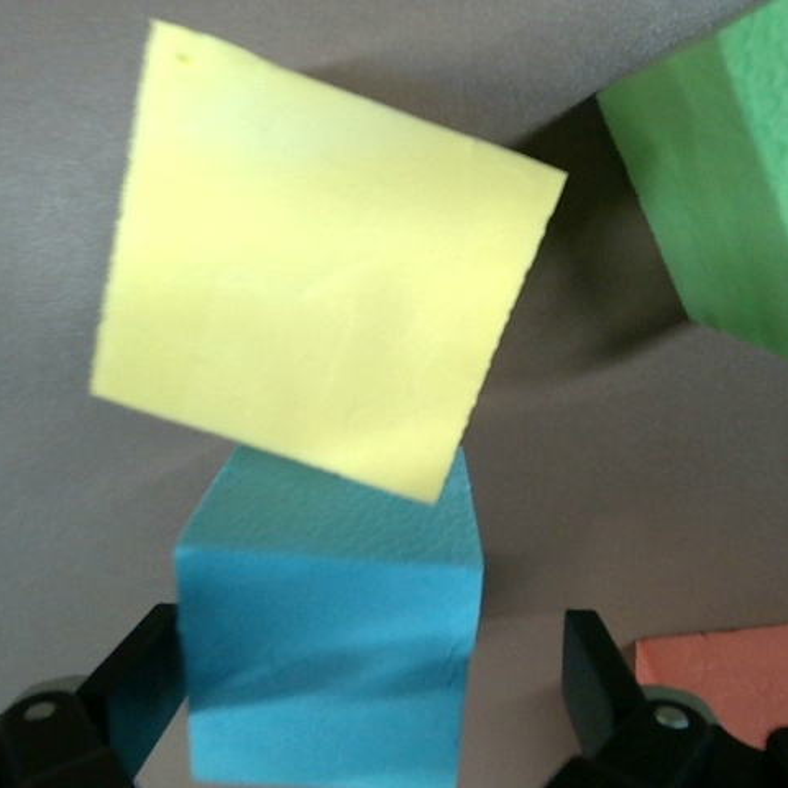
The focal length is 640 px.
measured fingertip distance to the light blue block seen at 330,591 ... 2 inches.
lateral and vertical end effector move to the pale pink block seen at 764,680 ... 4 inches to the right / 1 inch down.
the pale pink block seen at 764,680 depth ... 7 inches.
